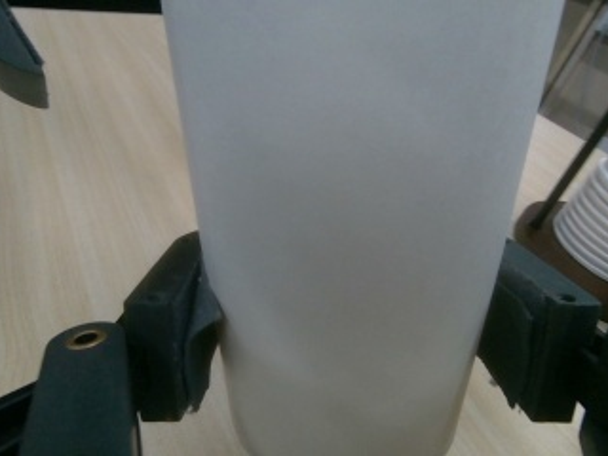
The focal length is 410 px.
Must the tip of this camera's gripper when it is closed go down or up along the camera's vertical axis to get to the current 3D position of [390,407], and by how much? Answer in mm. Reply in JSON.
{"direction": "down", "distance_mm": 23}

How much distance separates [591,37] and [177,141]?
151.8 cm

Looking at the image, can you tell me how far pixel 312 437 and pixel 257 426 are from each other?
0.012 metres

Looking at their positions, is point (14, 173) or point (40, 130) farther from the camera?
point (40, 130)

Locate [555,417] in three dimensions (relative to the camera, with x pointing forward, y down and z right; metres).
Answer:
(0.066, 0.030, 0.041)

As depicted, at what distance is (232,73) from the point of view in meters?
0.046

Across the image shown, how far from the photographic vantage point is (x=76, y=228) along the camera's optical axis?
20.3 centimetres

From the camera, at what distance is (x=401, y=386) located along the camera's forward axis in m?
0.067

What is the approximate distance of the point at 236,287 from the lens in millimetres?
63

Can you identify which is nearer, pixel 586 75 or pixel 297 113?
pixel 297 113

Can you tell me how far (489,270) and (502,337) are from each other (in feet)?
0.052

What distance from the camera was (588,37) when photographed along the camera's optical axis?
4.256 ft

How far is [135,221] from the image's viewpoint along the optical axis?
215 mm

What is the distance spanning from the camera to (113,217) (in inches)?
8.42

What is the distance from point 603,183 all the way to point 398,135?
0.243 m

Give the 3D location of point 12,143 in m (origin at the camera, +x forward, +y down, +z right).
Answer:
(0.242, -0.050, -0.173)

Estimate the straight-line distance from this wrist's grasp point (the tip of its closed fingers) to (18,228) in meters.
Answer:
0.167

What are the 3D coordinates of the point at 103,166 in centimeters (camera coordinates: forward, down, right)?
(24.3, -3.7, -11.9)

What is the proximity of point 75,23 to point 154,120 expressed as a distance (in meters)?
0.195

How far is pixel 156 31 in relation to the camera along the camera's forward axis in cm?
42.0

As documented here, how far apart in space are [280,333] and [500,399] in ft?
0.520

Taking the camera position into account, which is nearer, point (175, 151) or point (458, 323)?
point (458, 323)

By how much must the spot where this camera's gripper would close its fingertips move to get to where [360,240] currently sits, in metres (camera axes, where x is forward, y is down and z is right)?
(-0.060, -0.005, -0.001)

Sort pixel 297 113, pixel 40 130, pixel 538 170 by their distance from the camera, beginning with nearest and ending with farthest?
pixel 297 113
pixel 40 130
pixel 538 170

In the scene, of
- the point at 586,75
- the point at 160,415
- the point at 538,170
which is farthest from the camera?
the point at 586,75

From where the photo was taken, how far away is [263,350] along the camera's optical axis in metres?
0.066

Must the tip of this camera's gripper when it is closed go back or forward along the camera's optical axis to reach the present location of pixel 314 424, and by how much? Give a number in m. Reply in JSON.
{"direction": "back", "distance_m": 0.042}
